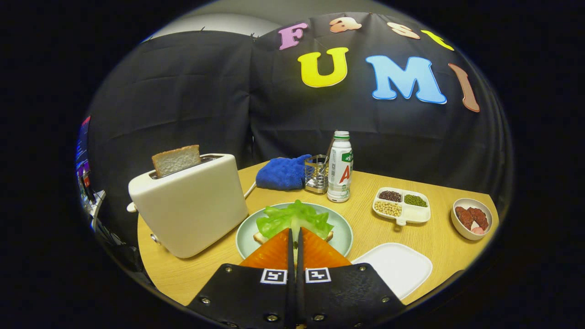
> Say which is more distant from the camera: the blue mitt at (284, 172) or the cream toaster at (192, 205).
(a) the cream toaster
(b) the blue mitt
(b)
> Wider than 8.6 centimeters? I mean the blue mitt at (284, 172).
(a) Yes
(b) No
(a)
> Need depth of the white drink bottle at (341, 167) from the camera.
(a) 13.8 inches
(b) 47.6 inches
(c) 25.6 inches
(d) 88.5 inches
(a)
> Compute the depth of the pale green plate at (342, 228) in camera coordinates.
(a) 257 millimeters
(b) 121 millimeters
(a)
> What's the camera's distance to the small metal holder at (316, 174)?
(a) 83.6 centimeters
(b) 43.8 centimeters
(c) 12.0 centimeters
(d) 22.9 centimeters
(b)
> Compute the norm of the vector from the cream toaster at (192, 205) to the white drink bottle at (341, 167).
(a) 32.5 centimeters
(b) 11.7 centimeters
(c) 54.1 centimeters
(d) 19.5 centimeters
(a)
